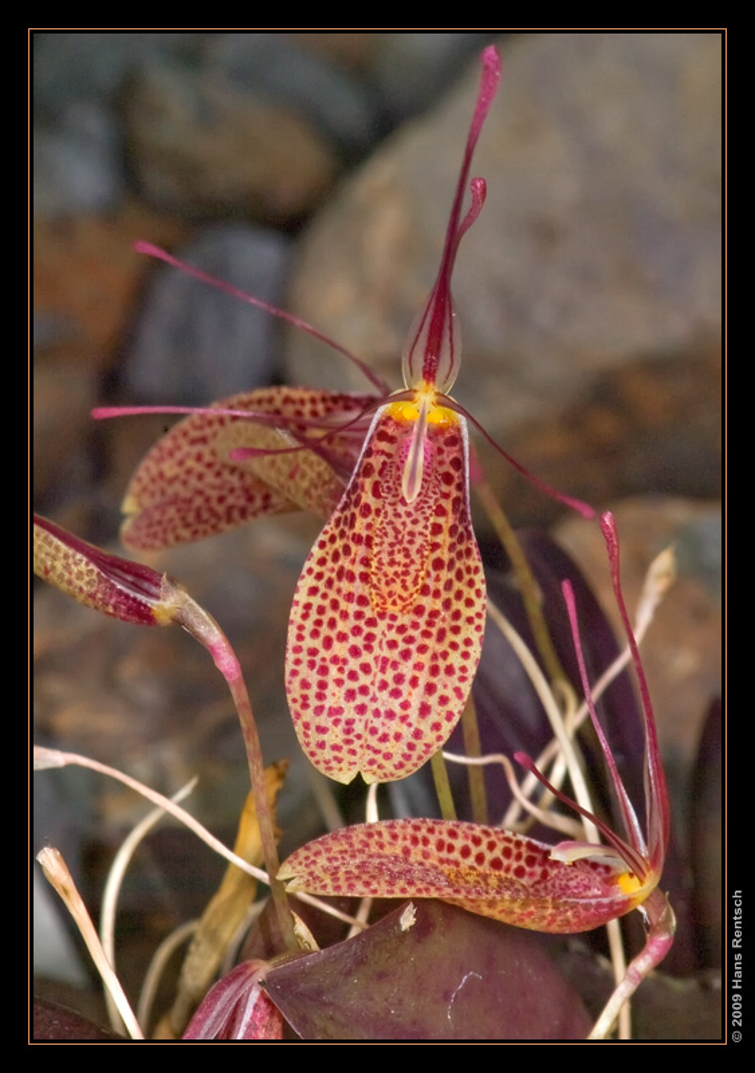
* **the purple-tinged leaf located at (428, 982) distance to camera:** 10 centimeters.
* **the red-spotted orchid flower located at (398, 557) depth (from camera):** 10 centimeters.
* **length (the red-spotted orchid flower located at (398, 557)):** 5 centimeters.
